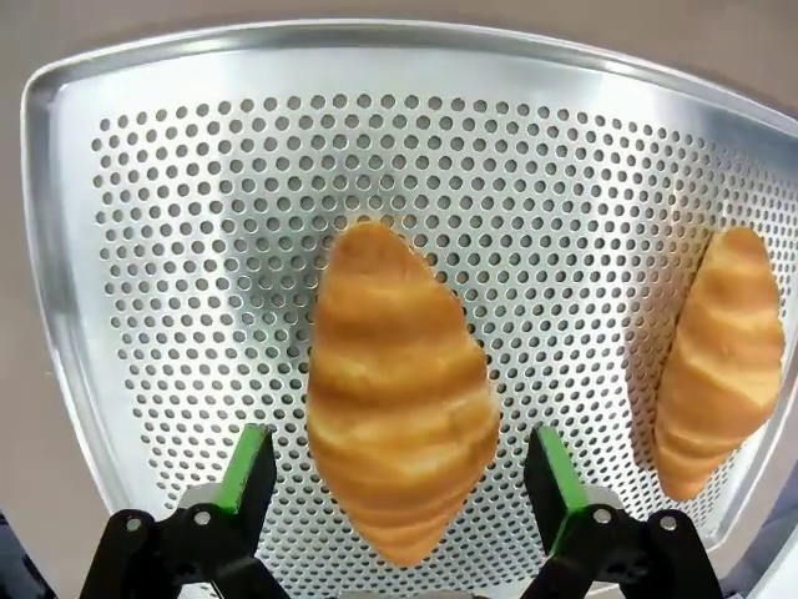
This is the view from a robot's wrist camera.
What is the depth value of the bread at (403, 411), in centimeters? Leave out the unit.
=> 13.4
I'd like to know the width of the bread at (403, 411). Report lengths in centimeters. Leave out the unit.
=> 6.2
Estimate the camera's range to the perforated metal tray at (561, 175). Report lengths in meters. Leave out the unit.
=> 0.158
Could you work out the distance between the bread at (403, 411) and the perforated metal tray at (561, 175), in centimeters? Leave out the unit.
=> 10.4
